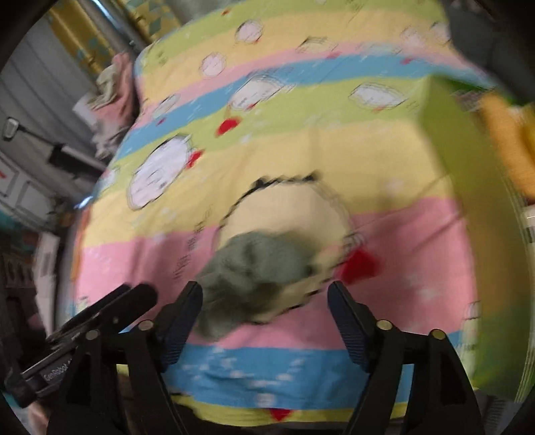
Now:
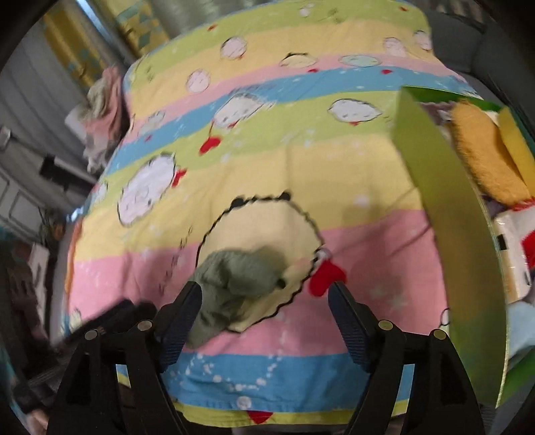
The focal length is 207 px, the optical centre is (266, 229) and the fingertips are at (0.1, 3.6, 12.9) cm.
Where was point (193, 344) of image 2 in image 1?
[212, 336]
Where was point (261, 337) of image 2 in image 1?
[286, 328]
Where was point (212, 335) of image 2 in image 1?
[233, 326]
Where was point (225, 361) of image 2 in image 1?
[246, 355]
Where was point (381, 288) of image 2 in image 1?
[413, 278]
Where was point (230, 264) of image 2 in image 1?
[254, 248]
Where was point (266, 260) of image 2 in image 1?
[293, 245]
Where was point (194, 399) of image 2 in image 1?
[209, 396]
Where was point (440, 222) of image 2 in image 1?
[473, 211]
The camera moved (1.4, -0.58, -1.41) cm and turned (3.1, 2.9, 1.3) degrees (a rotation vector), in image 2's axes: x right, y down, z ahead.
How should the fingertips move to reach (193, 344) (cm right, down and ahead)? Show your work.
Same point in image 1: (212, 336)
Lens distortion: too large to triangulate
Estimated depth ~ 15.1 cm
Right of the camera ~ -6.3 cm
Down from the camera ~ 10.0 cm
Offset = (right, down, depth) - fingertips = (-6.3, 10.0, 15.1) - (0.1, 3.6, 12.9) = (-6.4, 6.4, 2.2) cm
Between the fingers? no
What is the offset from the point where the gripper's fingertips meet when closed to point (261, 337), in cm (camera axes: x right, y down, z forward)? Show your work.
Same point in image 1: (286, 328)
Lens distortion: too large to triangulate
Estimated depth ~ 15.2 cm
Right of the camera ~ -0.4 cm
Down from the camera ~ 8.8 cm
Offset = (right, down, depth) - fingertips = (-0.4, 8.8, 15.2) - (0.1, 3.6, 12.9) = (-0.5, 5.2, 2.3) cm
Between the fingers? no
